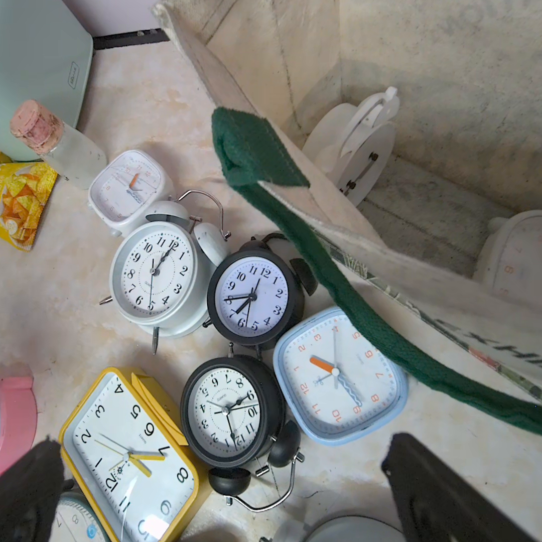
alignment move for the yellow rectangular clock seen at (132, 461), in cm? left: 9.0 centimeters / down: 21.0 centimeters
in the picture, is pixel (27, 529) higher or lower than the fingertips lower
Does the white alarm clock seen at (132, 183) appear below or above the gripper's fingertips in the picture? above
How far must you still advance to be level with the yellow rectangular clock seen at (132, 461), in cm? 14.5 centimeters
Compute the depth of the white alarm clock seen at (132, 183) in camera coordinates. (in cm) 41.8 centimeters
